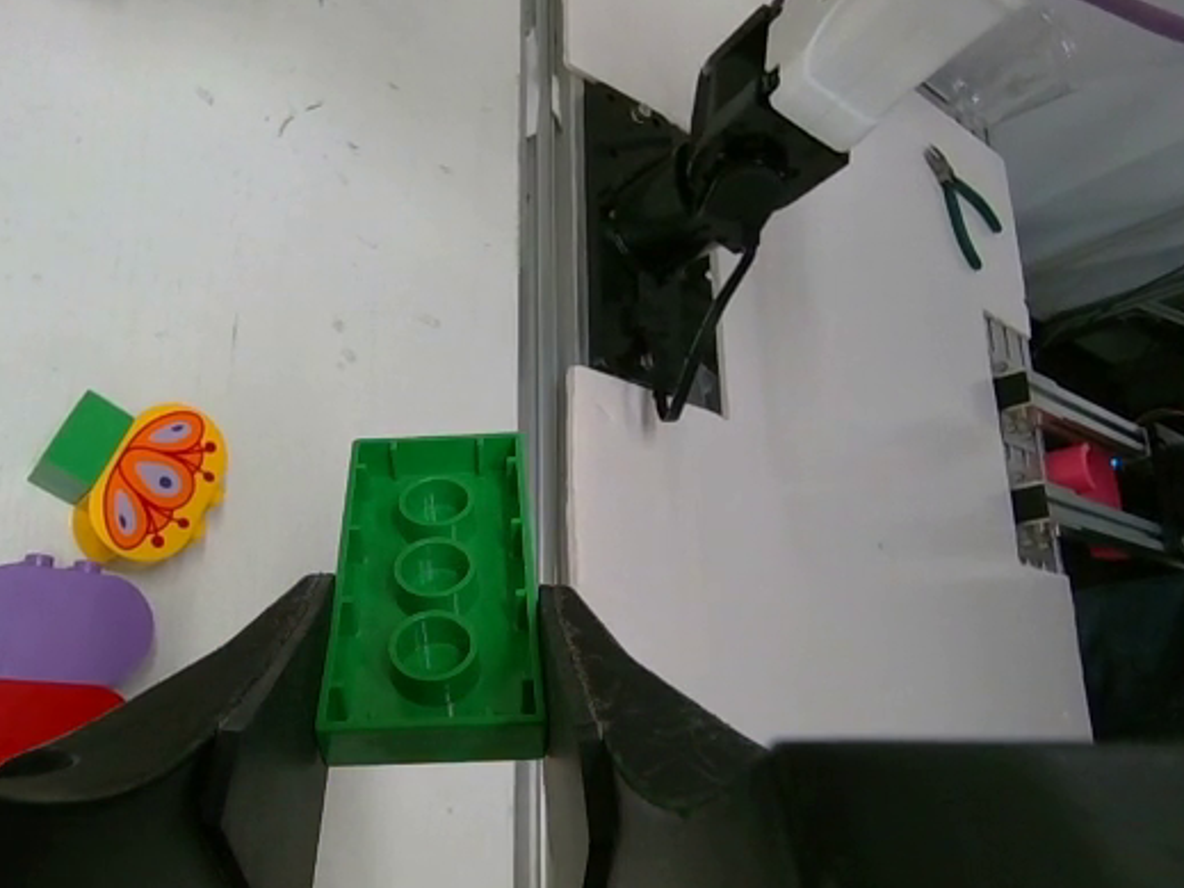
- Quick one: the purple rounded block near <35, 619> or the green lego near <430, 681>, which is farther out from the camera?
- The purple rounded block.
- how far between the green lego near <430, 681> and the small green block near <74, 459>
Answer in millimetres.
- 234 mm.
- How long is the small green block near <74, 459> from one end to the other? Answer in millimetres.
- 40 mm.
- What's the z-distance of the small green block near <74, 459> from the camera? Answer in millimetres.
- 315 mm.
- Looking at the picture, what's the actual width of the small green block near <74, 459>? Answer in millimetres.
- 19 mm.
